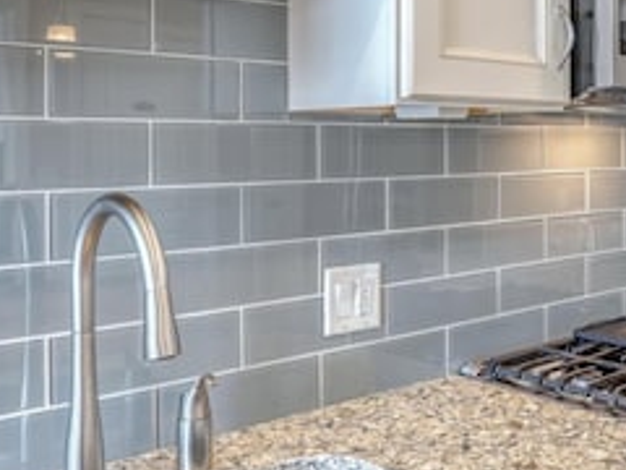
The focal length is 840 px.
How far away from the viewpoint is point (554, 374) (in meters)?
1.51

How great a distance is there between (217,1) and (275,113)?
0.19 metres

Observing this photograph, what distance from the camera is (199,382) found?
1.21 metres

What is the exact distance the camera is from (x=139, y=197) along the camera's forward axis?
1.27m

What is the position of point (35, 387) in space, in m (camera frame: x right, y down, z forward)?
(-0.34, 0.19, 1.22)

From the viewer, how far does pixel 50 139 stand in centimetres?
120

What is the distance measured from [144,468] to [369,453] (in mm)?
298

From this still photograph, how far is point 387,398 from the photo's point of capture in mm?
1499

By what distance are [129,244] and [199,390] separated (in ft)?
0.75

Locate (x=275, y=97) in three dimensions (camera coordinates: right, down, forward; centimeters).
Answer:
(-5, -22, 137)

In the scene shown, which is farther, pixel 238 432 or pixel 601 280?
pixel 601 280

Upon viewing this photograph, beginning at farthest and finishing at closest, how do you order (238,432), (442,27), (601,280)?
1. (601,280)
2. (238,432)
3. (442,27)

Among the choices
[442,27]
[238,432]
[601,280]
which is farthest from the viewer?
[601,280]

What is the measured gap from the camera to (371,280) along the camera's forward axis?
1494 mm

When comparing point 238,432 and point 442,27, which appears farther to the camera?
point 238,432

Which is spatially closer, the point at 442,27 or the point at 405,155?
the point at 442,27

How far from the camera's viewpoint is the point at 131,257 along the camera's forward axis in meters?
1.28

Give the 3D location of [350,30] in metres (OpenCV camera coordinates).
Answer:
(0.06, -0.30, 1.23)

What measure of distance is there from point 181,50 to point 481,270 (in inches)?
28.4

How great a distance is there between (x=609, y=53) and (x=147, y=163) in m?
0.72

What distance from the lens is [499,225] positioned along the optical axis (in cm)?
168

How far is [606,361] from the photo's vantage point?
1598mm

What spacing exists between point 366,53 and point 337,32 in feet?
0.26
